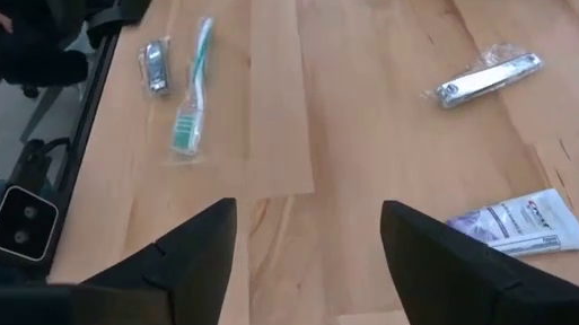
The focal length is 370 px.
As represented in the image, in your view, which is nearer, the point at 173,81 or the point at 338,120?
the point at 338,120

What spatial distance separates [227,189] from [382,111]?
0.417ft

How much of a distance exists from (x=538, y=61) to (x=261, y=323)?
258 millimetres

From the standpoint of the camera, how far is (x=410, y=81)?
281 millimetres

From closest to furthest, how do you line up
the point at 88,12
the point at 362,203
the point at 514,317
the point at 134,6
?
the point at 514,317 < the point at 134,6 < the point at 362,203 < the point at 88,12

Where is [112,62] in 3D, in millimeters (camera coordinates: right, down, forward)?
(-182, -102, 366)

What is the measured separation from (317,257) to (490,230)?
0.097 m

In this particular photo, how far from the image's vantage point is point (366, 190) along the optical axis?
24.3 centimetres

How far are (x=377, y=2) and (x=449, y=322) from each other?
1.052 feet

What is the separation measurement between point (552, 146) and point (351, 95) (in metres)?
0.136

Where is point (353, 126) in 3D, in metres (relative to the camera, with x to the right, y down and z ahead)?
(0.047, -0.026, 0.270)

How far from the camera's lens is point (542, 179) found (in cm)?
22.4

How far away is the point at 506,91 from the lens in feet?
0.853

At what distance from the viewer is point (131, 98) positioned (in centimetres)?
33.3

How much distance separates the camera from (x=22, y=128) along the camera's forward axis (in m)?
1.517

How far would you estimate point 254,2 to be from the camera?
36.9 cm

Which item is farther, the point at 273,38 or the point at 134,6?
the point at 273,38

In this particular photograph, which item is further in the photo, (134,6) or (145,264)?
(134,6)

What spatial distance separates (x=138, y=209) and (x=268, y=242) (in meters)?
0.105

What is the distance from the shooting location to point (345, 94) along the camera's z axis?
0.287 m

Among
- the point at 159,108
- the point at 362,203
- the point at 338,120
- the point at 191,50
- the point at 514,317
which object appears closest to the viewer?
the point at 514,317

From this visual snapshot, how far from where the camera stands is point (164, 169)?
28.4 cm

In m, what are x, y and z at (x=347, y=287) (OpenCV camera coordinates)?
(0.033, 0.072, 0.215)
